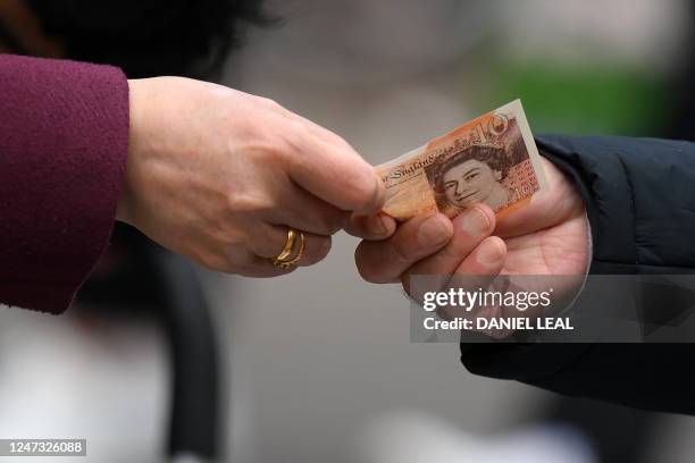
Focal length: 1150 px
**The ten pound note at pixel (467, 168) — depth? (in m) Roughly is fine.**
Approximately 0.60 m.

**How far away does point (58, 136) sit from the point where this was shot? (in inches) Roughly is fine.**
Approximately 20 in.

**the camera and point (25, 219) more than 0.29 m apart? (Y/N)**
Y.

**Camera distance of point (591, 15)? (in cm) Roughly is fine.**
Approximately 78 cm.

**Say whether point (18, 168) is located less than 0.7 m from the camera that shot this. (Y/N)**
Y.

